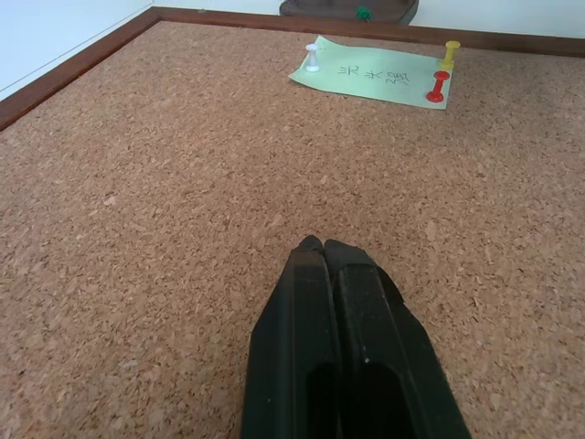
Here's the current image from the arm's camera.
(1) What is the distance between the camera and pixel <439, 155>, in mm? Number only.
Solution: 138
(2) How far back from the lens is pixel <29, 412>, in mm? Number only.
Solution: 83
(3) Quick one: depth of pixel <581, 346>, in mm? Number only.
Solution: 89
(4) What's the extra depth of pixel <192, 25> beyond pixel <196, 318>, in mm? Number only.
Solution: 140
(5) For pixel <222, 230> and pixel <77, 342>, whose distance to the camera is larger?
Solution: pixel <222, 230>
